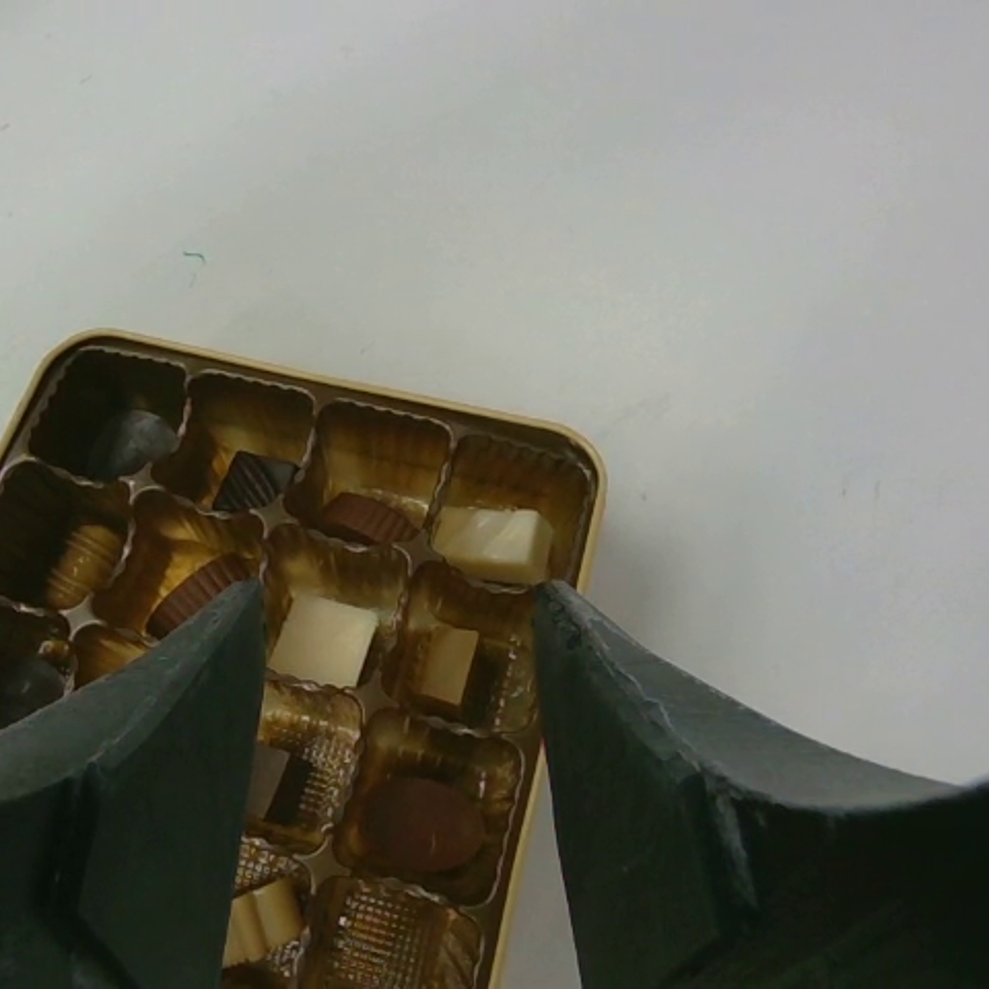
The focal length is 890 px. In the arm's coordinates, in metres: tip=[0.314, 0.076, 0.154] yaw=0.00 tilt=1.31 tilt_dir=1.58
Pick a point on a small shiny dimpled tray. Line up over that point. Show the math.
Small shiny dimpled tray: pixel (200, 472)
Spot straight below the gripper: (417, 720)
Gap right in the image ≈ -0.070 m
Gap up in the image ≈ 0.079 m
Image right, in the arm's axes = (cos(yaw), sin(yaw)) = (cos(0.00), sin(0.00)) = (1.000, 0.000)
Image up, in the arm's axes = (-sin(yaw), cos(yaw)) = (0.000, 1.000)
Move = gap right × image right + gap up × image up = -0.070 × (1.000, 0.000) + 0.079 × (0.000, 1.000) = (-0.070, 0.079) m
Goal = tip + move = (0.314, 0.076) + (-0.070, 0.079) = (0.244, 0.155) m
Distance to move = √((-0.070)² + 0.079²) = 0.106 m
Lined up to begin with (within 0.02 m)? 0.106 ≥ 0.02, so no
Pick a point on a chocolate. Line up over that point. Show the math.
Chocolate: pixel (363, 520)
Spot straight below the gripper: (417, 720)
Gap right in the image ≈ -0.017 m
Gap up in the image ≈ 0.061 m
Image right, in the arm's axes = (cos(yaw), sin(yaw)) = (cos(0.00), sin(0.00)) = (1.000, 0.000)
Image up, in the arm's axes = (-sin(yaw), cos(yaw)) = (0.000, 1.000)
Move = gap right × image right + gap up × image up = -0.017 × (1.000, 0.000) + 0.061 × (0.000, 1.000) = (-0.017, 0.061) m
Goal = tip + move = (0.314, 0.076) + (-0.017, 0.061) = (0.297, 0.137) m
Distance to move = √((-0.017)² + 0.061²) = 0.063 m
Lined up to begin with (within 0.02 m)? 0.063 ≥ 0.02, so no
